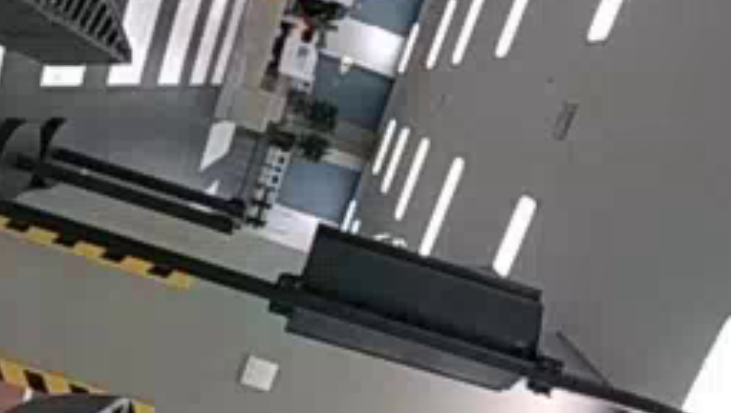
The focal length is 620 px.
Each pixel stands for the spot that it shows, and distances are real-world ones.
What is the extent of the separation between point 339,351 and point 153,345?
723 millimetres

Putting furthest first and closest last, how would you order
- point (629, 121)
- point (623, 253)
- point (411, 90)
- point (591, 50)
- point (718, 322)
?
point (411, 90), point (591, 50), point (629, 121), point (623, 253), point (718, 322)

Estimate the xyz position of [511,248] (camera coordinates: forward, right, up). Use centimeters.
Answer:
(427.7, 100.0, -28.9)

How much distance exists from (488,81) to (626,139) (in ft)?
10.021

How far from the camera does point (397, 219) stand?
745.6 cm

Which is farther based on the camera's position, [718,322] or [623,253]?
[623,253]

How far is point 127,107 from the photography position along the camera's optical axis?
336.5cm

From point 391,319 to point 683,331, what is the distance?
4.534ft

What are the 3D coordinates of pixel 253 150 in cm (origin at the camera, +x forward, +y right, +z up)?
(846.7, -152.7, 75.8)

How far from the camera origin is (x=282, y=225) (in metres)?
8.763

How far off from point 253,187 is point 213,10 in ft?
13.309

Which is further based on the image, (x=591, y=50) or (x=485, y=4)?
(x=485, y=4)

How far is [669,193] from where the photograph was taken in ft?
9.151

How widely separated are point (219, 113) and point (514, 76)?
283.1cm

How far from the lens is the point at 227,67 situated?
232.72 inches

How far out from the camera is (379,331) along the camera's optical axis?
5.442 feet

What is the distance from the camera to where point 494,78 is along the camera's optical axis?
20.039ft

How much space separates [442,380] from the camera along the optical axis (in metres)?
2.466

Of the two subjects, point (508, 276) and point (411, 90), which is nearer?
point (508, 276)

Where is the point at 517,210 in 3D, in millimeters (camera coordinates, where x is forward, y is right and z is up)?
(4366, 1059, -33)

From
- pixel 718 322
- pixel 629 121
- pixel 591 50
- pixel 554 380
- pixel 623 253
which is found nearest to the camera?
pixel 554 380

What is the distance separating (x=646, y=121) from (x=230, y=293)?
2244mm

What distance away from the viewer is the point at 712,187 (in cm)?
252.4
